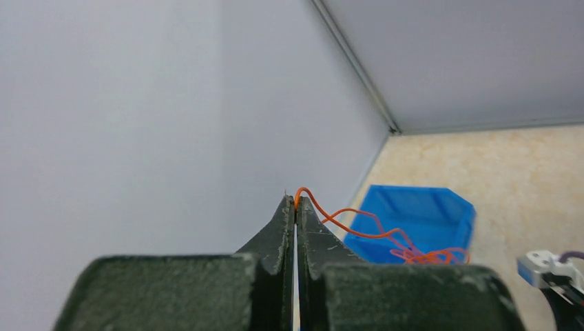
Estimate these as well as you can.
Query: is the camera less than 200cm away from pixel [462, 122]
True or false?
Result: True
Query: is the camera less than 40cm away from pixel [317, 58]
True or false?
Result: False
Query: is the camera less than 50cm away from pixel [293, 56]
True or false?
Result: False
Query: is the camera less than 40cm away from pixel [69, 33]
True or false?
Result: False
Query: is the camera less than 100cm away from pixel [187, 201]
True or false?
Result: True
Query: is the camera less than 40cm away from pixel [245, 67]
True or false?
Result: False
